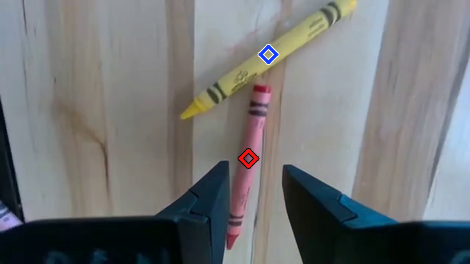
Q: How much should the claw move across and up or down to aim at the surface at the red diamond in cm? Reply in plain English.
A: The offset is 0.5 centimetres to the left and 0.0 centimetres up.
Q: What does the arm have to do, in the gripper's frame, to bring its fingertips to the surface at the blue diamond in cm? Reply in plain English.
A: 0.3 centimetres to the right, 5.1 centimetres up and 1.9 centimetres forward, gripper frame.
